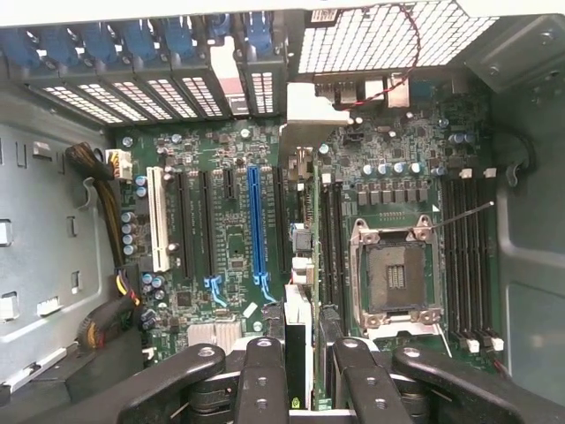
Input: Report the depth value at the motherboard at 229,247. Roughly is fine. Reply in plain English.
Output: The estimated depth of the motherboard at 229,247 from the camera is 30 centimetres.
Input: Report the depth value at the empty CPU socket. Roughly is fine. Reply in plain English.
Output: Relative to the camera, the empty CPU socket sits at a depth of 30 centimetres.
